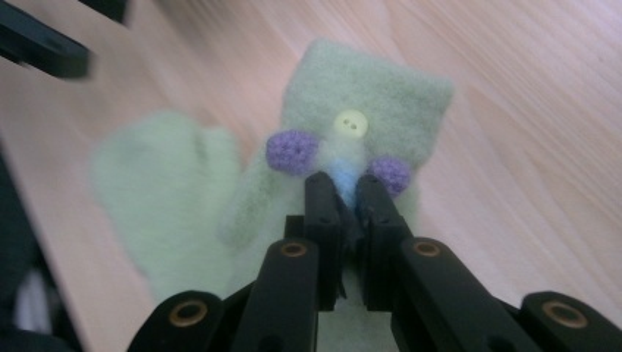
What is the true 3D distance from the spot at pixel x=197, y=156 to the spot at pixel x=182, y=189? Roughly is fine. Use a full sentence.
From the spot at pixel x=197, y=156 to the spot at pixel x=182, y=189 it is 0.02 m.
Distance between the spot at pixel x=323, y=159 and the spot at pixel x=524, y=289 please
Roughly is fine. Use a full sentence.
The distance separating the spot at pixel x=323, y=159 and the spot at pixel x=524, y=289 is roughly 0.12 m.
Tell me which of the spot at pixel x=524, y=289 and the spot at pixel x=40, y=107 sits nearer to the lens. Use a full sentence.
Of the spot at pixel x=524, y=289 and the spot at pixel x=40, y=107, the camera is closer to the spot at pixel x=524, y=289.
